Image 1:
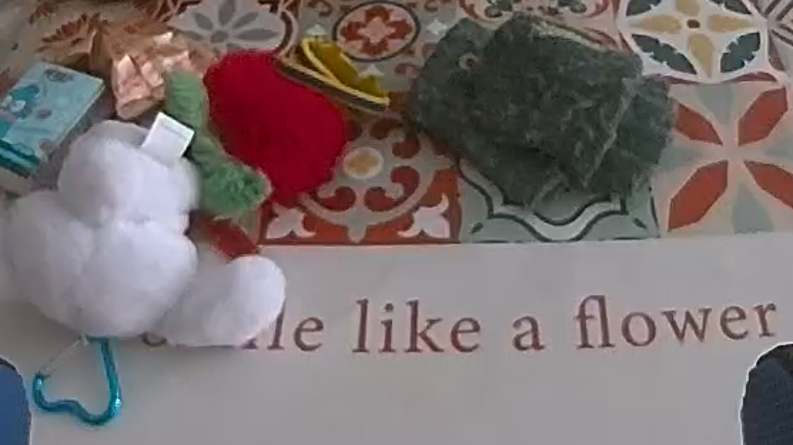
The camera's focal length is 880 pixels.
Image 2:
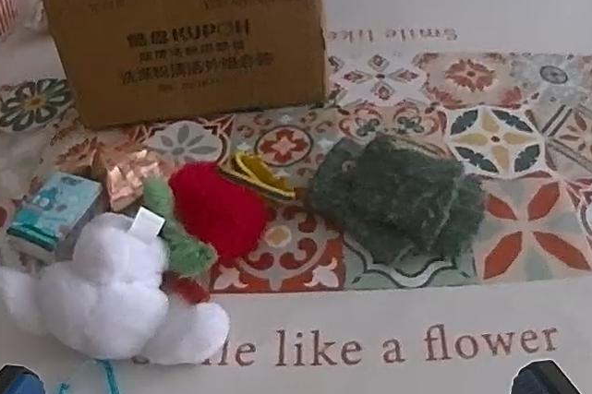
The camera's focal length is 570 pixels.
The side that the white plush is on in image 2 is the left.
